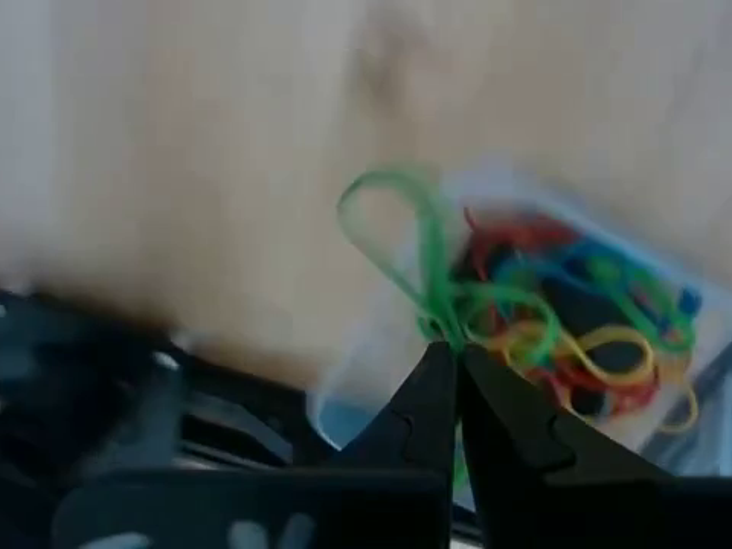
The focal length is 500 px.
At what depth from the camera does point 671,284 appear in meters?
0.231

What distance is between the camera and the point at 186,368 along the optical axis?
306 millimetres

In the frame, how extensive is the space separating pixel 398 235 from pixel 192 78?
12.5 cm

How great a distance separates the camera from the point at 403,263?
266 mm

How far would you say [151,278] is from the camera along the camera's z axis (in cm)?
30.0

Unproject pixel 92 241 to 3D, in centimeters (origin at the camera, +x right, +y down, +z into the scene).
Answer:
(-15.8, -1.9, 29.5)

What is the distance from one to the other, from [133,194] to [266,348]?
0.379 ft

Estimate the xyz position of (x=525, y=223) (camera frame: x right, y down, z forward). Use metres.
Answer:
(0.080, -0.026, 0.243)

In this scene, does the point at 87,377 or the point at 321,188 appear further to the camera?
the point at 87,377

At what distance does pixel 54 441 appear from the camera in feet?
0.873

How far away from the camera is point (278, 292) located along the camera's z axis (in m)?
0.289

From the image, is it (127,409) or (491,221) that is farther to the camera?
(127,409)

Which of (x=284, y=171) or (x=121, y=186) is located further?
(x=121, y=186)

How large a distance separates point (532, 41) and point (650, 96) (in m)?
0.057

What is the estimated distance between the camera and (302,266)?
0.278 m

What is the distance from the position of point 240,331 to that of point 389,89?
0.556 ft

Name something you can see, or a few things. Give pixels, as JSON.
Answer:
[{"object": "green band", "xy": [414, 250]}]

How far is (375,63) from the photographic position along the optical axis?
222 mm
